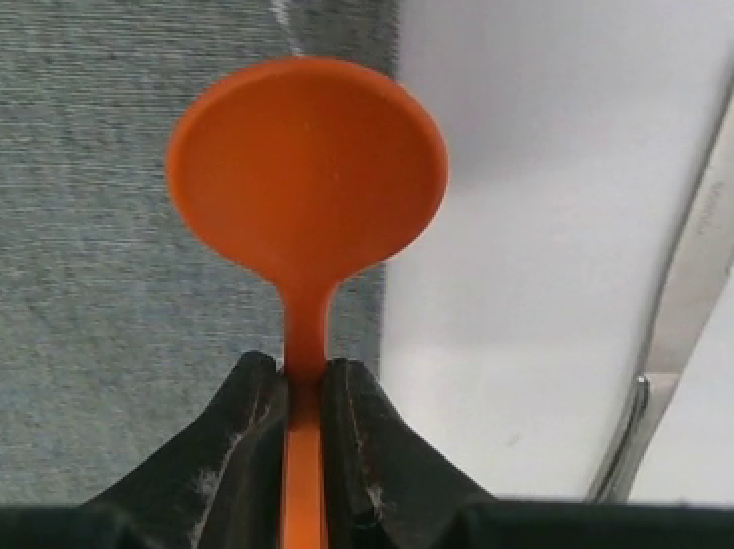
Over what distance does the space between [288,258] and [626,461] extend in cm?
16.3

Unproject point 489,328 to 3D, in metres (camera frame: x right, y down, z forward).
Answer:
(0.031, 0.014, 0.206)

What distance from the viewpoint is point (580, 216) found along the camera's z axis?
0.187 metres

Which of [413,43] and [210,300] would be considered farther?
[210,300]

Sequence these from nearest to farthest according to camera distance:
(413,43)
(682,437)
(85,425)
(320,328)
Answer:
(320,328) < (413,43) < (85,425) < (682,437)

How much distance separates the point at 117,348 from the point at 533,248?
0.344ft

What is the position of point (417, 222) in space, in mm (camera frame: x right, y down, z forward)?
(7, -8, 120)

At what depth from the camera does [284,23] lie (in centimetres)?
14.9

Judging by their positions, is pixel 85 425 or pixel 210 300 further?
pixel 85 425

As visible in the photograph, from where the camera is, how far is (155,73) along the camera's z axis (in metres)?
0.152

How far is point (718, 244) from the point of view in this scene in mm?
195

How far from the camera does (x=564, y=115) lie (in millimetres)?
170

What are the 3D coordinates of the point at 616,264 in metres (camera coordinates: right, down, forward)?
(0.061, -0.002, 0.197)

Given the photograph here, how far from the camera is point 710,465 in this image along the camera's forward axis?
25.3 centimetres

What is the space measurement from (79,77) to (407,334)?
10.0 centimetres

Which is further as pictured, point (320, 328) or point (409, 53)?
point (409, 53)

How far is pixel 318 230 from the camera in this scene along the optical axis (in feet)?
0.396

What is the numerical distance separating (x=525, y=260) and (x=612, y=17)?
2.36 inches

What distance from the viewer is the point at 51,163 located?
0.527ft

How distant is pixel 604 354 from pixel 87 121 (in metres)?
0.144

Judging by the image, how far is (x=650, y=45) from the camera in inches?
6.40

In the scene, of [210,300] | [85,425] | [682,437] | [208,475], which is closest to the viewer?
[208,475]

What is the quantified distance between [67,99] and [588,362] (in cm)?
14.8
